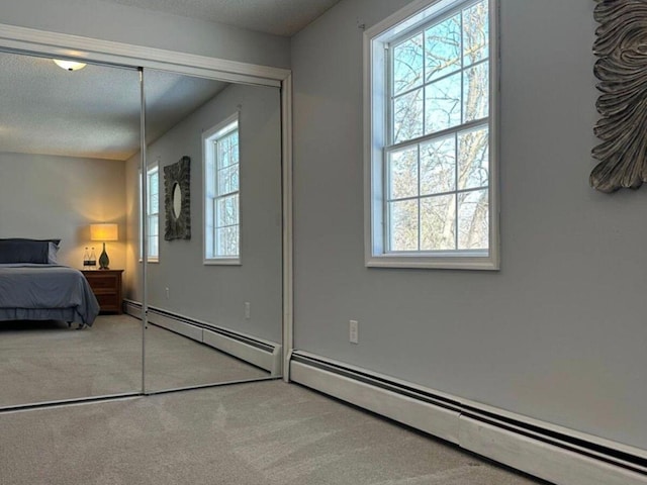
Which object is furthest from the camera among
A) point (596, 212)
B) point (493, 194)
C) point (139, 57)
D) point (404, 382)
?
point (139, 57)

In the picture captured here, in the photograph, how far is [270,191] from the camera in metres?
3.91

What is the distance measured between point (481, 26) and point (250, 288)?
2.20 metres

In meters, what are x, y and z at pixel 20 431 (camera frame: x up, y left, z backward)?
(-0.88, 1.40, -2.69)

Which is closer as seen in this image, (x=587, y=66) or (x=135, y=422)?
(x=587, y=66)

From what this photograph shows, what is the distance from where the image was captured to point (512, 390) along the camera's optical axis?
2266 millimetres

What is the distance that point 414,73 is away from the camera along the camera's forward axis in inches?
113

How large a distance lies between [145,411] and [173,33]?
2181 millimetres

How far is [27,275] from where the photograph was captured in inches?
130

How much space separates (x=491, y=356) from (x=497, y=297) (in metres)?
0.24

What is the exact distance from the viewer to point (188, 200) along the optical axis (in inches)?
147

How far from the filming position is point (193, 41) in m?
3.56

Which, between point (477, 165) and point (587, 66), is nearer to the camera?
point (587, 66)

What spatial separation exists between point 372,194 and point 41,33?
195 cm

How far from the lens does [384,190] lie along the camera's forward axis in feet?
9.97

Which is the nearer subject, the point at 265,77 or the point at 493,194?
the point at 493,194

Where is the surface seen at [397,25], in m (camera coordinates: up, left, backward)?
(1.06, -0.36, -2.86)

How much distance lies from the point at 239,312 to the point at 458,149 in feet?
6.36

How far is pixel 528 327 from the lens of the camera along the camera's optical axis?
219cm

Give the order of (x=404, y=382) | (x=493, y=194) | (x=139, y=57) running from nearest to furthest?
1. (x=493, y=194)
2. (x=404, y=382)
3. (x=139, y=57)

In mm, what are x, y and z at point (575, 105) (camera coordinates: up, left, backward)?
(472, -869, -2010)

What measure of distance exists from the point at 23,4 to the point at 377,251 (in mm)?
2265

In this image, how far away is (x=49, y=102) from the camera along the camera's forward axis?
3.41 meters
